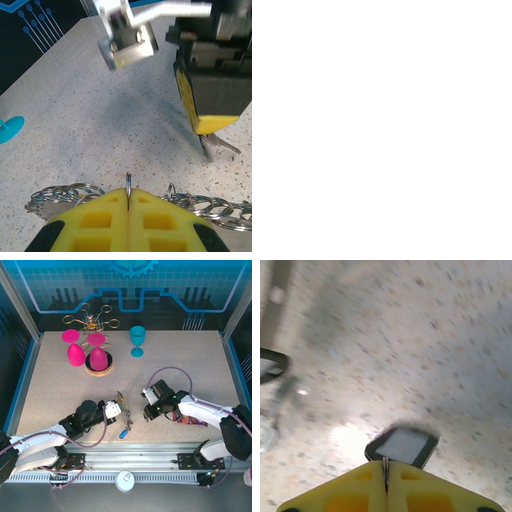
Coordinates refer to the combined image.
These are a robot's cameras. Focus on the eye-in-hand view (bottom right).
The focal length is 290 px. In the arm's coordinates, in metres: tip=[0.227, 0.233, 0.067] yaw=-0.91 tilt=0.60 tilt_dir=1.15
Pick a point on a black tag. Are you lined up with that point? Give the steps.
Black tag: at (402, 444)
Going straight down, the gripper lands at: (415, 450)
Error right in the picture: about -0.007 m
Error up in the picture: about 0.002 m
Picture right, in the arm's axes = (cos(yaw), sin(yaw)) = (cos(-0.91), sin(-0.91)) = (0.614, -0.790)
Picture up, in the arm's axes = (-sin(yaw), cos(yaw)) = (0.790, 0.614)
Move = error right * picture right + error up * picture up = -0.007 * (0.614, -0.790) + 0.002 * (0.790, 0.614) = (-0.003, 0.007) m
New position = tip + move = (0.227, 0.233) + (-0.003, 0.007) = (0.224, 0.240) m
Distance to move = sqrt((-0.003)^2 + 0.007^2) = 0.008 m
Lined up (within 0.02 m)? 0.008 < 0.02, so yes
